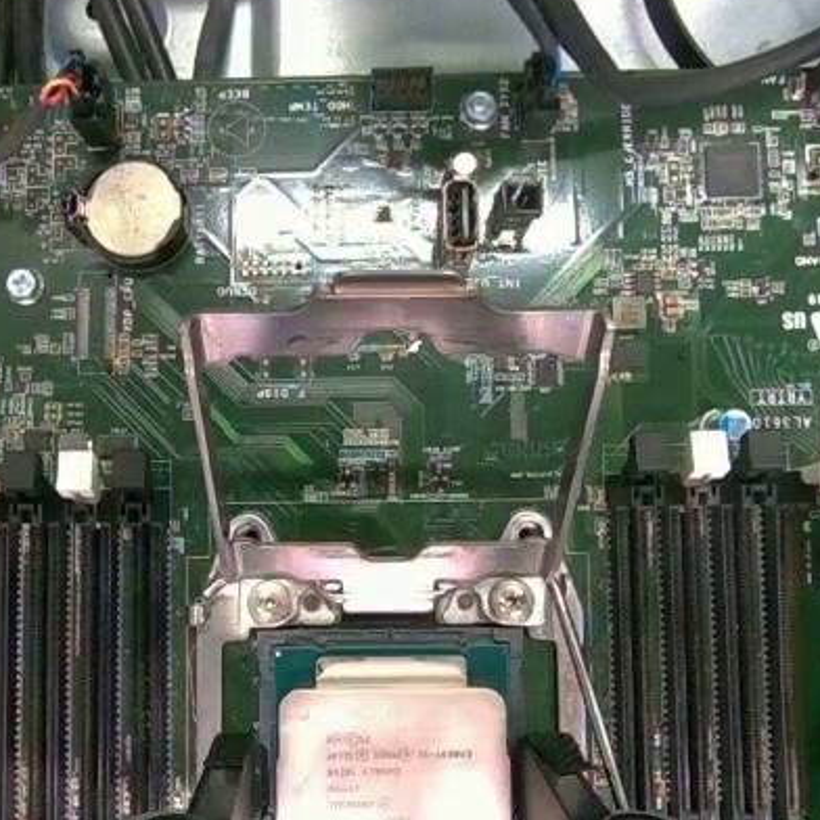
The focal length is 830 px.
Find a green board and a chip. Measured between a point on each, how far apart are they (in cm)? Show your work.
Green board: pixel (680, 226), depth ≈ 17.0 cm
Chip: pixel (731, 166), depth ≈ 17.0 cm
Difference in the image plane ≈ 1.7 cm
Depth difference = 17.0 - 17.0 = 0.0 cm
Distance = √(difference in the image plane² + depth difference²) = √(1.7² + 0.0²) = 1.7 cm
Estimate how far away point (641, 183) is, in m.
0.17
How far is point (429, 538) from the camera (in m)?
0.17
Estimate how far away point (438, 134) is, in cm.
17.2
